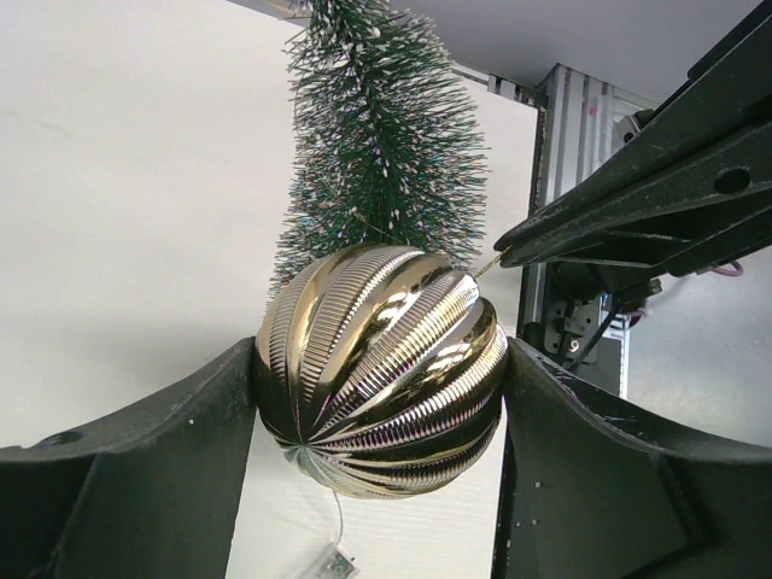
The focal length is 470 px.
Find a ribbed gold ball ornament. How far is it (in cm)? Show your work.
Position in the image: (381, 344)
Opposite edges: (381, 246), (381, 497)
Size in pixels = 497 - 246 = 251 px
Actual size ≈ 6.9 cm
Depth = focal length * actual size / size in pixels = 470 * 6.9 / 251 = 12.9 cm
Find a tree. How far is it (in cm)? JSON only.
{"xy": [390, 159], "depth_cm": 18.4}
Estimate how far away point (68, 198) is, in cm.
45.3
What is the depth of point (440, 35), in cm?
65.2
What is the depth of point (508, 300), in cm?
55.2
